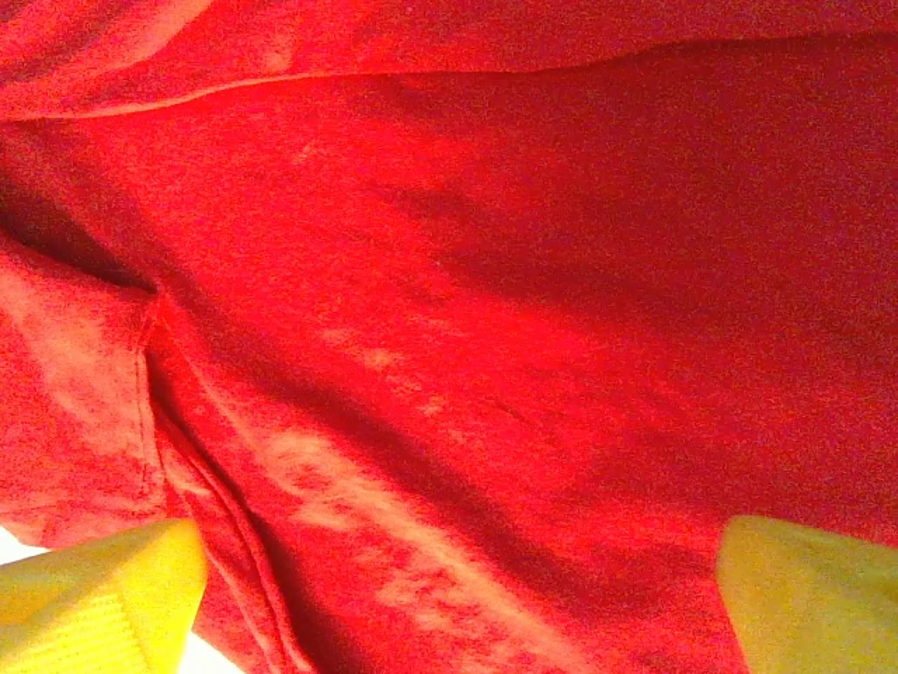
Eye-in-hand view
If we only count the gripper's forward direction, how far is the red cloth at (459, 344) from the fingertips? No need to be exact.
7cm
